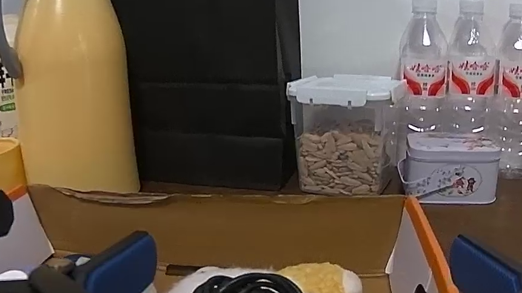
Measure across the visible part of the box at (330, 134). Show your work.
Physical size ≈ 11.0 cm
Edges: (295, 134), (394, 134)
Size in pixels = 394 - 295 = 99 px
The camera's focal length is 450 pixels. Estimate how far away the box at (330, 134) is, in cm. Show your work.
Distance from the camera = focal length × physical size / size in pixels = 450 × 11.0 / 99 = 50.0 cm
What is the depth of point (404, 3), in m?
0.565
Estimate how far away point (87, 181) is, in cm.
44.3
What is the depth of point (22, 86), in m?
0.407
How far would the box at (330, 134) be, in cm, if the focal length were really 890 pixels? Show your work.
Distance from the camera = focal length × physical size / size in pixels = 890 × 11.0 / 99 = 98.9 cm
